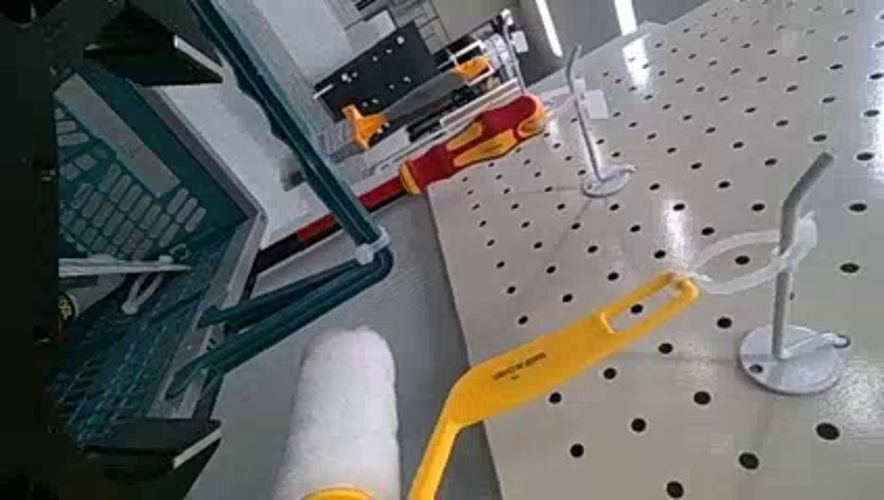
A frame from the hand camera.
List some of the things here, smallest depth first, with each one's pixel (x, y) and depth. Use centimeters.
white zip tie: [805, 238], 13.9 cm
yellow paint roller: [505, 382], 15.9 cm
metal pegboard hook: [782, 357], 18.3 cm
white zip tie: [365, 253], 20.6 cm
orange handled tool: [497, 132], 28.1 cm
green plastic basket: [138, 182], 32.1 cm
metal pegboard hook: [601, 186], 32.5 cm
white zip tie: [136, 296], 33.7 cm
orange handled tool: [351, 136], 44.3 cm

